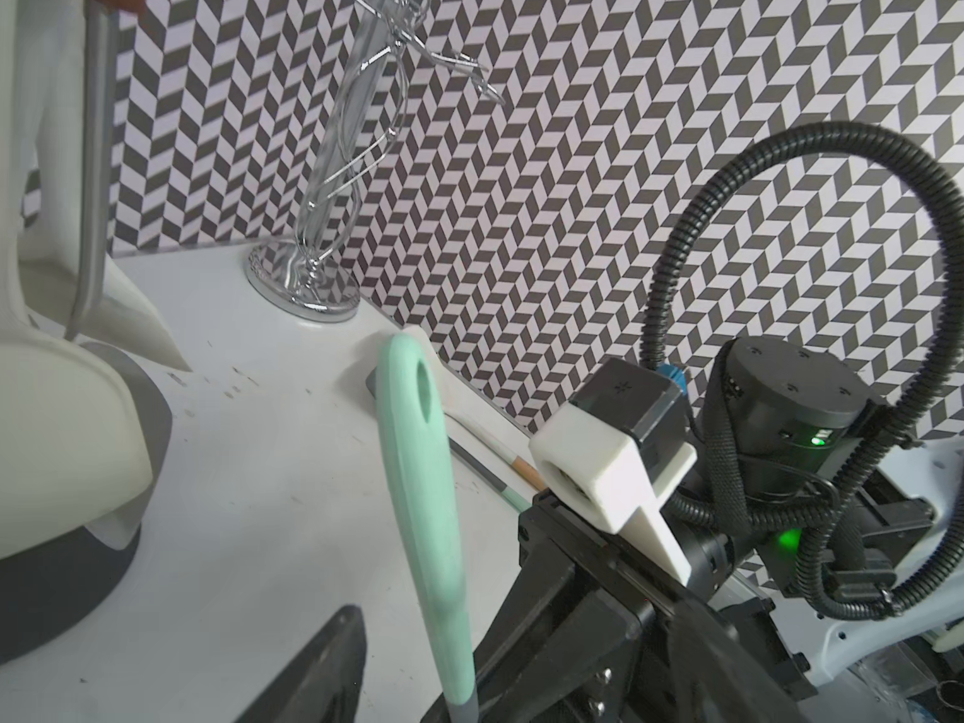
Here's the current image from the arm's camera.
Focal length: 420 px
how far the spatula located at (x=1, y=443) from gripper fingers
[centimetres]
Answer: 21.5 cm.
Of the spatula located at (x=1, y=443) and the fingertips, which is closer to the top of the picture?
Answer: The spatula located at (x=1, y=443).
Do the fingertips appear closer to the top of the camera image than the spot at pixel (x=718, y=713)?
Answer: Yes.
